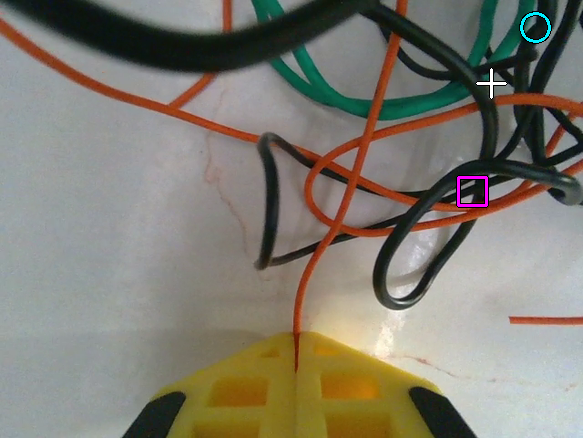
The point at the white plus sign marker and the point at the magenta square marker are 2.9 cm apart.
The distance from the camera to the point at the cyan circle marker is 7.3 cm.
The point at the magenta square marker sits 8.2 cm from the camera.
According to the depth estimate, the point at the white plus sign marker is 8.8 cm from the camera.
